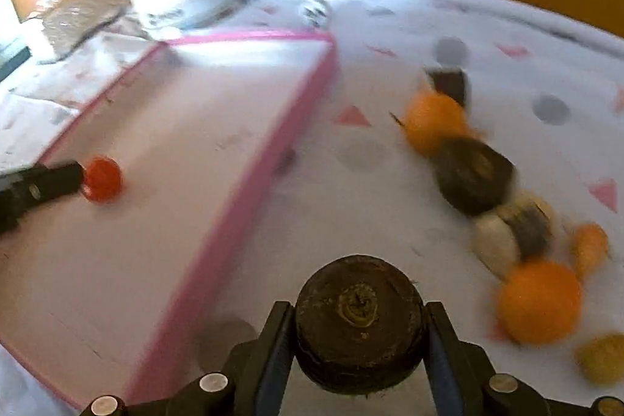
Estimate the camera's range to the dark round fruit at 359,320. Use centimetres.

about 10.4 cm

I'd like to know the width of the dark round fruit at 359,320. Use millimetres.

about 38 mm

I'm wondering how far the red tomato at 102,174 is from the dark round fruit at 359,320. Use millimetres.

about 196 mm

